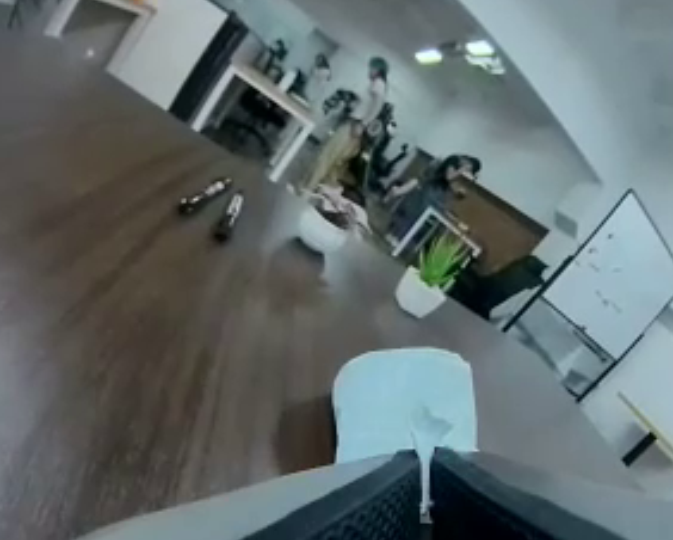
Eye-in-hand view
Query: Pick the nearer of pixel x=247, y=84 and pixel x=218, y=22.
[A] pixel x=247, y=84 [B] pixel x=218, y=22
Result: B
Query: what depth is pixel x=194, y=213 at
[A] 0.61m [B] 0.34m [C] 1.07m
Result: B
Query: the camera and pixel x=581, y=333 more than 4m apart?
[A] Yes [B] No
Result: B
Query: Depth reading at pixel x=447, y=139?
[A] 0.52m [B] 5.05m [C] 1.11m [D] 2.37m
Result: B
